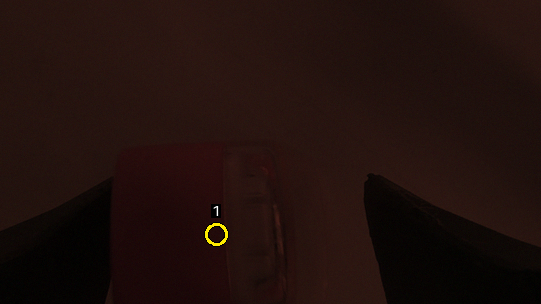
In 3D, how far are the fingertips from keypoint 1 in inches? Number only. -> 2.6
